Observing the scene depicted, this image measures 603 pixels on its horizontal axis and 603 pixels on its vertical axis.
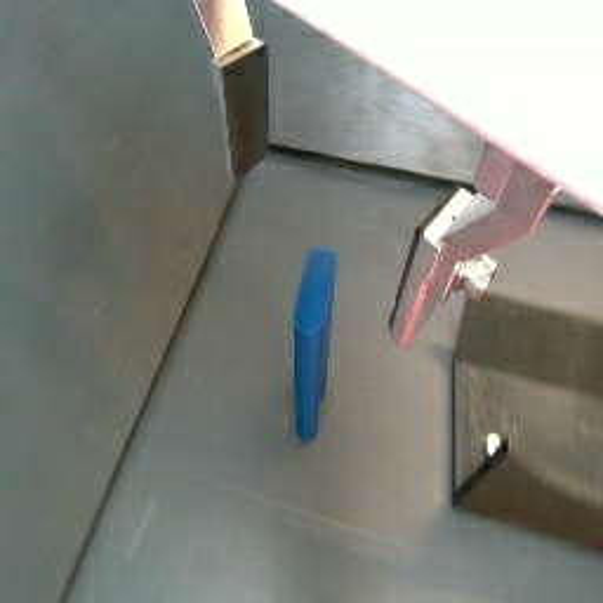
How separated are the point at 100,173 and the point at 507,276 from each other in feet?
1.063

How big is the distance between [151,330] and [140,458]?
0.216 feet

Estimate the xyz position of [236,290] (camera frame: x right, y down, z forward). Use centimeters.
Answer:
(-4.8, -0.8, 30.4)

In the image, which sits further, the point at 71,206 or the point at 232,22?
the point at 71,206

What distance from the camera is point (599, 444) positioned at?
237mm

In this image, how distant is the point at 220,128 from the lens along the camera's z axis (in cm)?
34.7

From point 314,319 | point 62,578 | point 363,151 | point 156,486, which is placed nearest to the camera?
point 314,319

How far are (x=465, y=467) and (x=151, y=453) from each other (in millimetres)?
203

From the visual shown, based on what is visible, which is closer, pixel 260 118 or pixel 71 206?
pixel 260 118

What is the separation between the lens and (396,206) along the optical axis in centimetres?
34.8

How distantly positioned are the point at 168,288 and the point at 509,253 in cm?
28.8

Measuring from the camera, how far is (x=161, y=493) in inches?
9.16

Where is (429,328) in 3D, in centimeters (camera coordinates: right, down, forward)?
(10.5, 1.4, 28.6)

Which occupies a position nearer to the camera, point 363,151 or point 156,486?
point 156,486

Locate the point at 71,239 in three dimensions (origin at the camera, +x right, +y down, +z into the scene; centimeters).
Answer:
(-14.3, -3.1, 23.5)

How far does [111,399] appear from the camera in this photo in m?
0.237

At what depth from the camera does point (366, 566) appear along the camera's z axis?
0.701ft

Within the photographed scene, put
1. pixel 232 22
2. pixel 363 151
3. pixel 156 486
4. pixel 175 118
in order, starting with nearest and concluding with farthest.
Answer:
1. pixel 232 22
2. pixel 156 486
3. pixel 175 118
4. pixel 363 151

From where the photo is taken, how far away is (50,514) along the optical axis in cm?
20.3

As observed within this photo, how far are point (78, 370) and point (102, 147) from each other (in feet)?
0.392

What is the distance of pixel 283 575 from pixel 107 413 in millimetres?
132

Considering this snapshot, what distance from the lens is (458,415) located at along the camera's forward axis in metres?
0.247

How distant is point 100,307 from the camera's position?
0.241m
